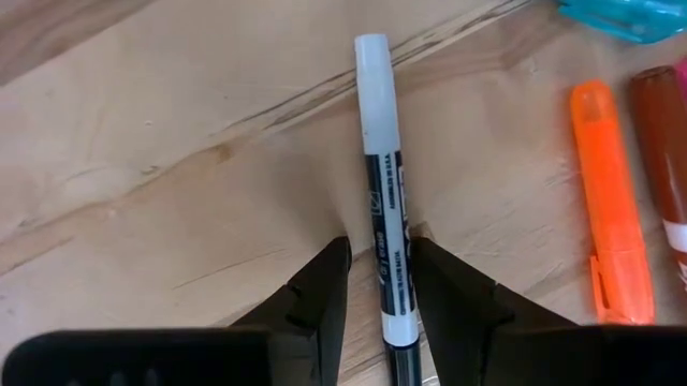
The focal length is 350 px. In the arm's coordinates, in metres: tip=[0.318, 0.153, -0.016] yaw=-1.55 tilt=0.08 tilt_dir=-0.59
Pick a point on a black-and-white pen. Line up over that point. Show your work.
Black-and-white pen: pixel (380, 193)
Where the gripper would land: (379, 253)
Offset right in the image ≈ -0.003 m
Offset up in the image ≈ 0.024 m
Image right, in the arm's axes = (cos(yaw), sin(yaw)) = (cos(-1.55), sin(-1.55)) = (0.021, -1.000)
Image up, in the arm's axes = (-sin(yaw), cos(yaw)) = (1.000, 0.021)
Move = offset right × image right + offset up × image up = -0.003 × (0.021, -1.000) + 0.024 × (1.000, 0.021) = (0.024, 0.004) m
Goal = tip + move = (0.318, 0.153) + (0.024, 0.004) = (0.342, 0.157) m
Distance to move = √(0.024² + 0.004²) = 0.024 m
Lined up before moving (within 0.02 m)? 0.024 ≥ 0.02, so no
